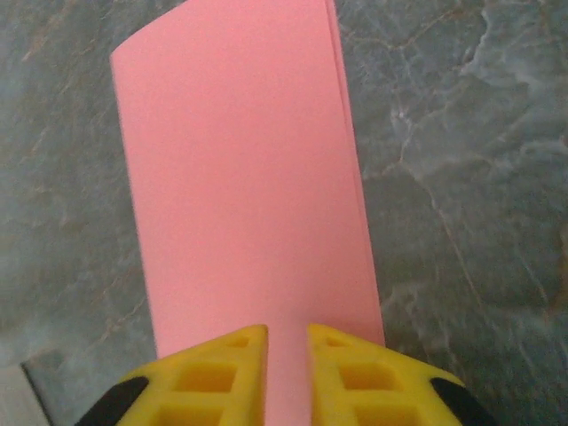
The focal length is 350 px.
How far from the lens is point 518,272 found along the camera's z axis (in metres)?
0.071

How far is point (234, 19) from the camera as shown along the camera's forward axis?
0.358 feet

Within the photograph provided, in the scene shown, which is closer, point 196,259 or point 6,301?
point 196,259

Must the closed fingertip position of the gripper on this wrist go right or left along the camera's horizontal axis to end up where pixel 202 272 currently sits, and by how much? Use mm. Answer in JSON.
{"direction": "left", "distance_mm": 32}

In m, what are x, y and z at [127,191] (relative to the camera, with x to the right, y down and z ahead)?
(-0.071, -0.008, 0.153)

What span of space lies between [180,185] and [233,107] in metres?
0.038

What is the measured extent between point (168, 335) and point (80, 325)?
8.3cm

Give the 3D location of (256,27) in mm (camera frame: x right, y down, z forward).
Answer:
(-9, -55, 104)

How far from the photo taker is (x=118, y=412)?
0.177 feet

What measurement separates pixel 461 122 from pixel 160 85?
4.29 inches

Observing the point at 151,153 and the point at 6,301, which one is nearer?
the point at 151,153

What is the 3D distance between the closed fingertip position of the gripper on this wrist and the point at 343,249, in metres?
0.028

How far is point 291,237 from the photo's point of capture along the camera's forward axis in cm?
10.3

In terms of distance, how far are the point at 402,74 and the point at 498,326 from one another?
0.060 metres

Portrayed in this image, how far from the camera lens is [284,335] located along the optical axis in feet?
0.354

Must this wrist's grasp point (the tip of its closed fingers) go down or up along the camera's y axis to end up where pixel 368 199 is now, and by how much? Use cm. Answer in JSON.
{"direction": "up", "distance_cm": 3.8}

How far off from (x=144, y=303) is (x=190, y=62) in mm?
102

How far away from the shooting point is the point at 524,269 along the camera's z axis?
70 mm

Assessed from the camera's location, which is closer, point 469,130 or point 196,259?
point 469,130

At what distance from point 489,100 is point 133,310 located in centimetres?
15.8

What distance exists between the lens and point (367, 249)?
3.53 inches

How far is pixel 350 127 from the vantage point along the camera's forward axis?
0.090m

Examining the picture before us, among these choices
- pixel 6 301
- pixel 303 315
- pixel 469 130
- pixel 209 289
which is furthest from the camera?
pixel 6 301

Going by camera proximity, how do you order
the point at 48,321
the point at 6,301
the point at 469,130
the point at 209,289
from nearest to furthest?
the point at 469,130, the point at 209,289, the point at 48,321, the point at 6,301

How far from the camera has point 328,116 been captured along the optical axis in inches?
3.66

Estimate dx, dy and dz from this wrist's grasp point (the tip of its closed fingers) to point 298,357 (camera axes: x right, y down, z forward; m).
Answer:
(0.003, 0.010, 0.012)

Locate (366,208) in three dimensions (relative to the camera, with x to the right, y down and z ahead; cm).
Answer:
(2.0, -0.1, 8.9)
